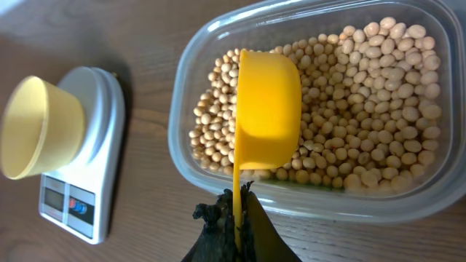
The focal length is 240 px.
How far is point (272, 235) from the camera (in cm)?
6.6
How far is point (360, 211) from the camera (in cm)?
10.5
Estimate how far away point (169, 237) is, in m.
0.242
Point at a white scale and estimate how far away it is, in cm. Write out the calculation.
Pixel: (76, 186)
Endpoints: (70, 231), (95, 67)
Size in the image = √((95 − 70)² + (231 − 67)²) = 166 px
Real size ≈ 21.7 cm
Depth = focal length × real size ÷ size in the image = 240 × 21.7 ÷ 166 = 31.4 cm
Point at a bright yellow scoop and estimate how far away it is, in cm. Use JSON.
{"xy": [269, 83], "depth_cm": 10.5}
